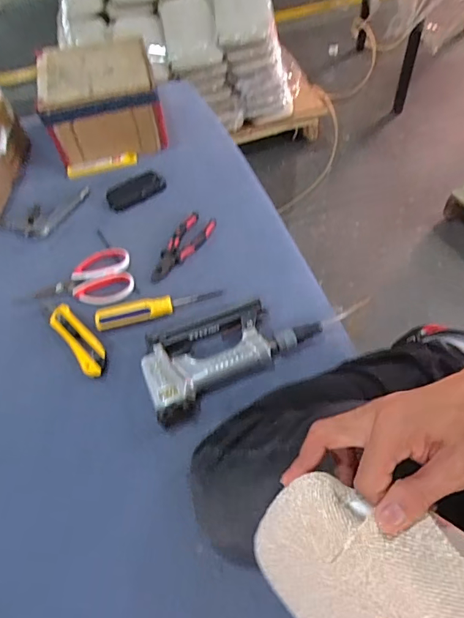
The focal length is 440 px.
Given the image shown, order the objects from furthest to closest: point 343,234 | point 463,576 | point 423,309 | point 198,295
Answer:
point 343,234 > point 423,309 > point 198,295 > point 463,576

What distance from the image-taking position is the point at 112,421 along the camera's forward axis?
0.606 m

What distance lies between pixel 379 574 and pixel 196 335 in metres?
0.413

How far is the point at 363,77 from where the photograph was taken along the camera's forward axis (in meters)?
2.428

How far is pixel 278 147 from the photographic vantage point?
2.089m

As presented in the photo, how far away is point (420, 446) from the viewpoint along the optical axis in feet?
0.901

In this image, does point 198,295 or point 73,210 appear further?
point 73,210

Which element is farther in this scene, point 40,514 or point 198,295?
point 198,295

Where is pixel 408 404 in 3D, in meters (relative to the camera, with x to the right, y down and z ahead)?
(0.119, 0.065, 0.294)

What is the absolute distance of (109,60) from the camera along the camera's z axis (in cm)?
88.4

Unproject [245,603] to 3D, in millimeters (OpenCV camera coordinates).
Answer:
(16, 348, 515)

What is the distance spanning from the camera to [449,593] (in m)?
0.260

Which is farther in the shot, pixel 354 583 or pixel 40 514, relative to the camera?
pixel 40 514

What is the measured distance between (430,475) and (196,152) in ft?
2.554

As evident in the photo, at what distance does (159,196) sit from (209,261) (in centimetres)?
19.3

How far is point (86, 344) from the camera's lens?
2.108ft

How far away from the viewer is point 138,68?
0.864m

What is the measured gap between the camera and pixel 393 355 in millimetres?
567

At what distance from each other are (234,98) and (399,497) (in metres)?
1.949

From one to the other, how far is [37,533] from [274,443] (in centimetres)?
35.3

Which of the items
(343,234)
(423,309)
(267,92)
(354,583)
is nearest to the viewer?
(354,583)

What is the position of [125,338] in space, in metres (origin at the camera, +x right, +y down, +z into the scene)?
(-0.157, 0.043, 0.654)

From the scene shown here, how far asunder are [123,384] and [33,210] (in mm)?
402
